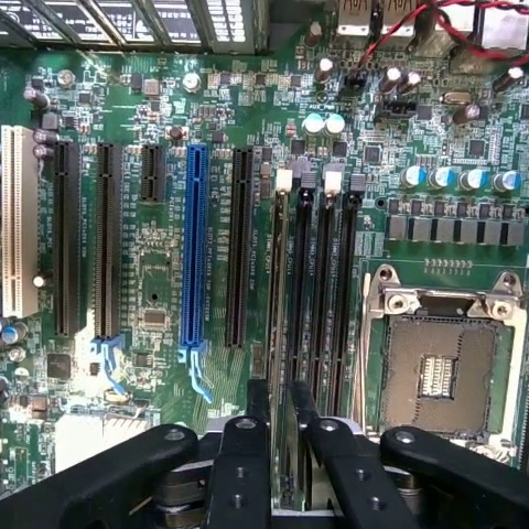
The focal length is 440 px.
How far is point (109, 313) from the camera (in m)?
0.20
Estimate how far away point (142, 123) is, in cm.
19.6
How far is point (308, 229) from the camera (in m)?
0.20
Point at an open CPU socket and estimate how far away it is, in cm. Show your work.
Pixel: (440, 370)
Edges: (360, 352), (521, 366)
Size in the image = √((521 − 360)² + (366 − 352)²) = 162 px
Physical size ≈ 7.5 cm
Depth = focal length × physical size ÷ size in the image = 440 × 7.5 ÷ 162 = 20.4 cm
